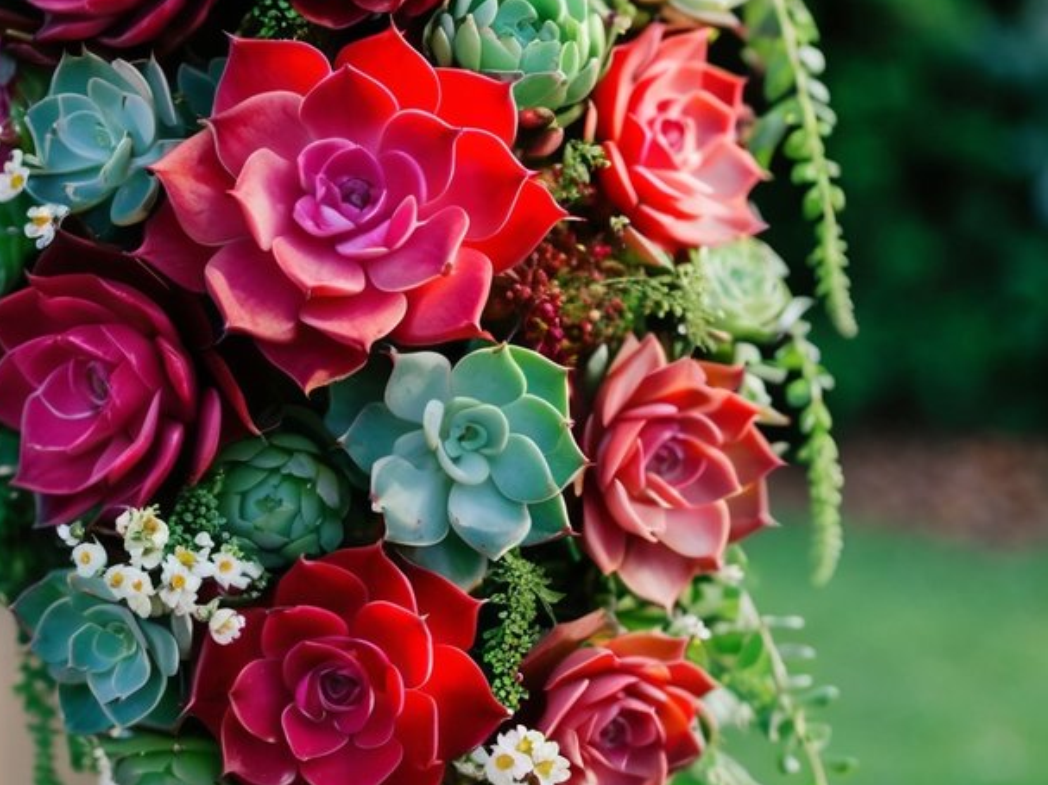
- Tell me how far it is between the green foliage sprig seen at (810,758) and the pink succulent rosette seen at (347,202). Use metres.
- 0.31 meters
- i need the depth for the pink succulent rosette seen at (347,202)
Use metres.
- 1.06 meters
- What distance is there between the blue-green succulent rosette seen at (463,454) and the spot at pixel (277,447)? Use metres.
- 0.07 meters
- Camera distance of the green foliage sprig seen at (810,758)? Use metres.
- 1.18 meters
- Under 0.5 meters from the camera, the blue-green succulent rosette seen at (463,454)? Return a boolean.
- false
